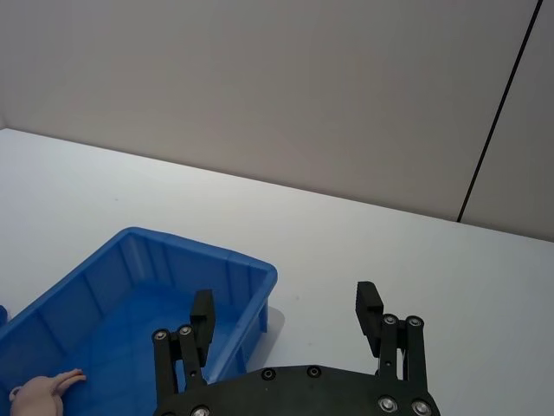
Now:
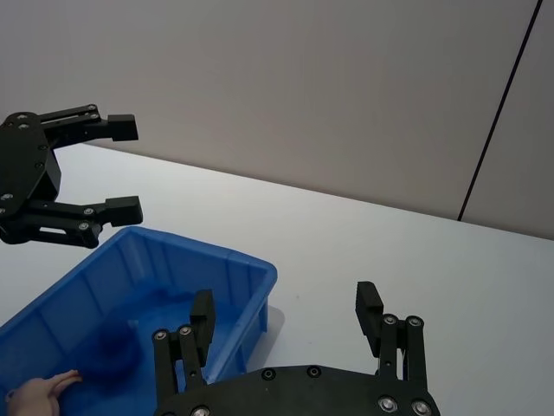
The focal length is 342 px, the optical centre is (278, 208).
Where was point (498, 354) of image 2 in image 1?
[496, 355]
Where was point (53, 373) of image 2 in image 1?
[56, 372]
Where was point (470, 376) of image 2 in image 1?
[469, 377]
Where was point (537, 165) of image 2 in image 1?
[536, 167]
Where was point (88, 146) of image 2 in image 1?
[85, 145]
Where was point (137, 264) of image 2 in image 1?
[137, 265]
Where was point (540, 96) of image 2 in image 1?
[539, 99]
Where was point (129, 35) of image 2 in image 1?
[129, 35]
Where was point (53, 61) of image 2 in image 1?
[53, 61]
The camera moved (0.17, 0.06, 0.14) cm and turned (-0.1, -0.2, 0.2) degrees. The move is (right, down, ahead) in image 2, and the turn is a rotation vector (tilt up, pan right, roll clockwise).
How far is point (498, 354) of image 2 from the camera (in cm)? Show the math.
In image 1: (496, 355)
Lens distortion: small
Without the rotation = (496, 355) rotated by (0.1, 0.2, -0.2) degrees = (498, 354)
Parallax in x = 498 − 498 = 0 px, too small to triangulate
Depth by eye ≈ 32.6 cm
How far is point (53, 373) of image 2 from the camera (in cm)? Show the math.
In image 1: (56, 372)
Lens distortion: small
Without the rotation = (56, 372) rotated by (0.1, 0.2, -0.2) degrees = (58, 372)
Parallax in x = 58 − 53 = 5 px, too small to triangulate
Depth by eye ≈ 29.2 cm
